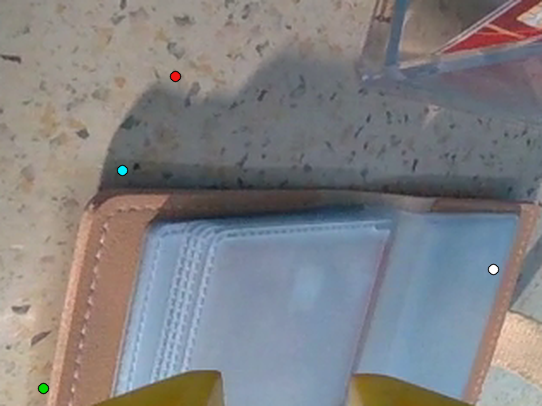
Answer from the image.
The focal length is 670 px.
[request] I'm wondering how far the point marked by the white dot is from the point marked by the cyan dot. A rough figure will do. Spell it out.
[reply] thirteen centimetres
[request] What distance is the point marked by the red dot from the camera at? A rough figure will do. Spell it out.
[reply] twelve centimetres
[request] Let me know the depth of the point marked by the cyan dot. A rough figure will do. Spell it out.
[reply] twelve centimetres
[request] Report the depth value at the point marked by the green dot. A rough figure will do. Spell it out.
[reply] thirteen centimetres
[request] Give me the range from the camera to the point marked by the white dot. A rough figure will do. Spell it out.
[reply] twenty-one centimetres
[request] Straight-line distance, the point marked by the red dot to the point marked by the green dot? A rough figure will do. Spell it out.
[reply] six centimetres
